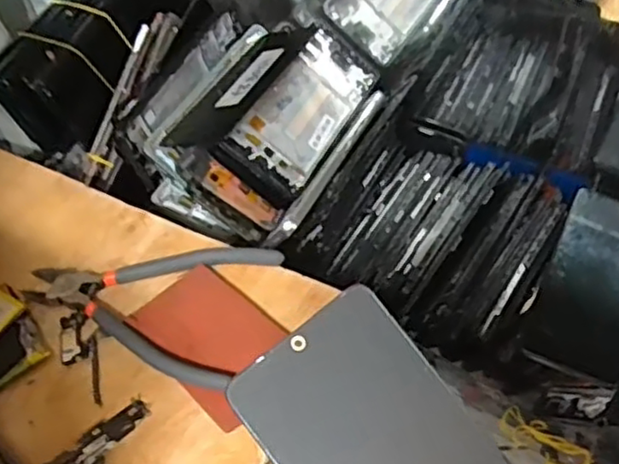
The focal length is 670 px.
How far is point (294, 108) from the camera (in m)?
0.527
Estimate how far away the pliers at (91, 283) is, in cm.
39.9
